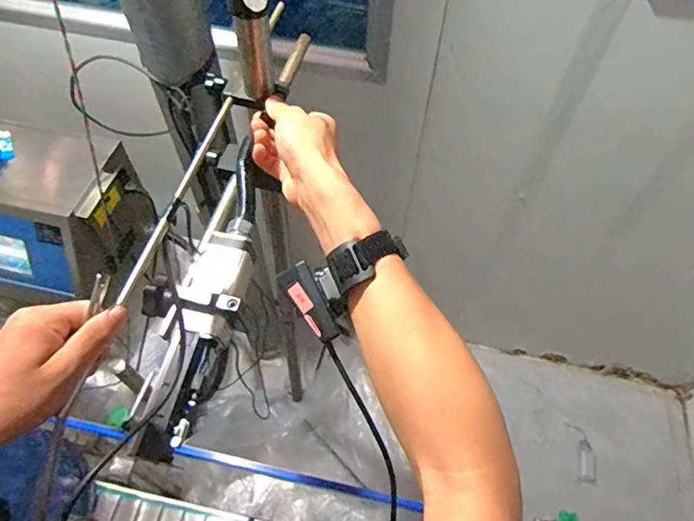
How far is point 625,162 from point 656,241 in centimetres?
37.2

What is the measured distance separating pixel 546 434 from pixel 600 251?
2.541 feet

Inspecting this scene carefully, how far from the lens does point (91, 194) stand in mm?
946

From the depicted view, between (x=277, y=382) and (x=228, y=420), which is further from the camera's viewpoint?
(x=277, y=382)

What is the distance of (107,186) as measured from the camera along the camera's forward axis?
100.9 centimetres

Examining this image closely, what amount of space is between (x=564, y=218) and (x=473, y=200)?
0.260 m

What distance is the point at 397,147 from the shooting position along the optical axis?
106.5 cm

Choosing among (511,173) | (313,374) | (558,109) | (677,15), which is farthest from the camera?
(313,374)

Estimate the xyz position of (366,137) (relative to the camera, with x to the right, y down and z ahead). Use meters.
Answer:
(0.041, -0.258, 1.036)

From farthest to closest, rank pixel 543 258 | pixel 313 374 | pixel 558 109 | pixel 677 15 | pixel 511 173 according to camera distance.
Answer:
1. pixel 313 374
2. pixel 543 258
3. pixel 511 173
4. pixel 558 109
5. pixel 677 15

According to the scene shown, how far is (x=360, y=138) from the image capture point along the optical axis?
3.416ft

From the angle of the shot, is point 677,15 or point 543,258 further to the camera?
point 543,258

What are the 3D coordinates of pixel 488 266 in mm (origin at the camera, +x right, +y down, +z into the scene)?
(417, 16, 1457)

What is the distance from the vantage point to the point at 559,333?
65.19 inches

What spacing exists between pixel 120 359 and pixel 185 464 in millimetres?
512

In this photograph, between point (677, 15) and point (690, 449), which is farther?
point (690, 449)

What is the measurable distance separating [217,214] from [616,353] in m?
1.540

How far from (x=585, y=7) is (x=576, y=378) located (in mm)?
1337

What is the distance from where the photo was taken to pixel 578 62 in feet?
2.829

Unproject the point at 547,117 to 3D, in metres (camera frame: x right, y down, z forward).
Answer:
(0.397, -0.282, 0.979)

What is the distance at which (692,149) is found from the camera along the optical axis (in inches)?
38.43

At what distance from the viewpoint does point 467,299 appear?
5.257 ft

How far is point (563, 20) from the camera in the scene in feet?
2.649
